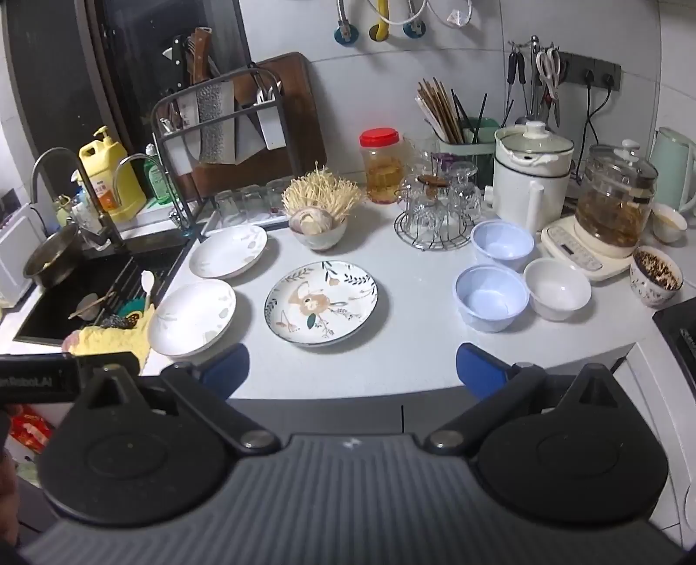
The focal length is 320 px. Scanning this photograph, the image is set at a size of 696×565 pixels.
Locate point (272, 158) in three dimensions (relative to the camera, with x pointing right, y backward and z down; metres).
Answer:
(-0.193, -0.721, -0.259)

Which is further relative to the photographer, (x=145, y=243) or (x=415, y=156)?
(x=145, y=243)

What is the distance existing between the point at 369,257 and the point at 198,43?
1.833 ft

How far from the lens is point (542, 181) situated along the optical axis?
52.8 centimetres

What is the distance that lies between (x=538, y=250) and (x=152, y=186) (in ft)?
3.53

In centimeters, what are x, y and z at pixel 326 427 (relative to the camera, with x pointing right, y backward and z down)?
(-4.1, -45.5, 24.9)

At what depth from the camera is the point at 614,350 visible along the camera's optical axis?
0.37 meters

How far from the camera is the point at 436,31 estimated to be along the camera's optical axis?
0.59 metres

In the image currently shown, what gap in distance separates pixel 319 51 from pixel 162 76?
53.7 cm

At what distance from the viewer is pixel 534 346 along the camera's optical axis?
410 millimetres

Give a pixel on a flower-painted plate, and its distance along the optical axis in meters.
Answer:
[322, 302], 0.533 meters

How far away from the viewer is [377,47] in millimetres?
626

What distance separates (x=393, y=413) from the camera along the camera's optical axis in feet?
1.41

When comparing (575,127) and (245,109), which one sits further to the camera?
(575,127)

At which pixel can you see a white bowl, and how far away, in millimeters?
[557,289], 475 millimeters

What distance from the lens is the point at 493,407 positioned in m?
0.07

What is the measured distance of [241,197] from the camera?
2.530 feet

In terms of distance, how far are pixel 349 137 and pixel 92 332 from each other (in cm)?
77.9

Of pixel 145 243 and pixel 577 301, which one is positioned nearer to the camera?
pixel 577 301
